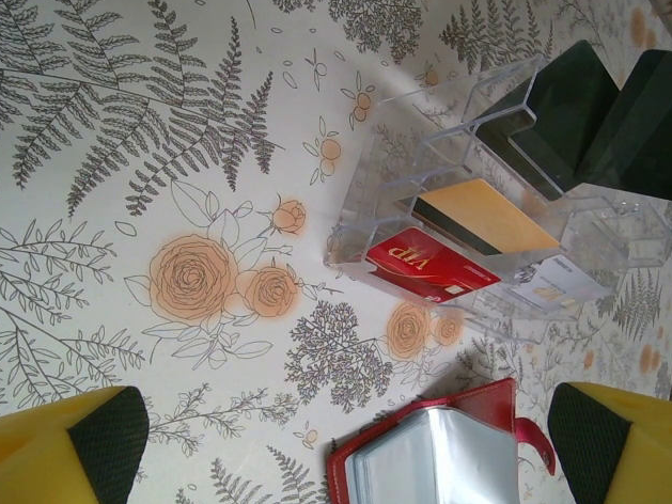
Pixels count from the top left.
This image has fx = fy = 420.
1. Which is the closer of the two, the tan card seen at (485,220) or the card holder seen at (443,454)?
It's the tan card.
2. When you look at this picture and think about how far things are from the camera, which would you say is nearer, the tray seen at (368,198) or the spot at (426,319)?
The tray seen at (368,198), it seems.
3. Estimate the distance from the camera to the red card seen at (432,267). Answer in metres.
Estimated at 0.234m.
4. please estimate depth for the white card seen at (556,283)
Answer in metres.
Estimated at 0.273m.
